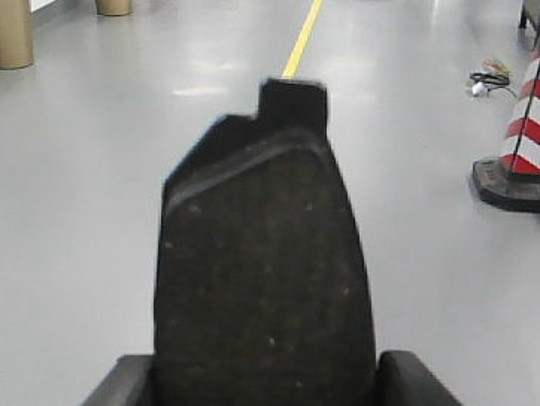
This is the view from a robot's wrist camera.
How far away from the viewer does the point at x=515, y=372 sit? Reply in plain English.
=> Somewhere near 5.7 ft.
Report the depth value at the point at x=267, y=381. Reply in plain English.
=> Estimated at 0.6 ft.
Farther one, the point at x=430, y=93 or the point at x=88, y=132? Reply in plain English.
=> The point at x=430, y=93 is further away.
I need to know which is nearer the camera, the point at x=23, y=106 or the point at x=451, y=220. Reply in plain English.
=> Looks like the point at x=451, y=220.
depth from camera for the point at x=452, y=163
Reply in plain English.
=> Maybe 9.4 ft.
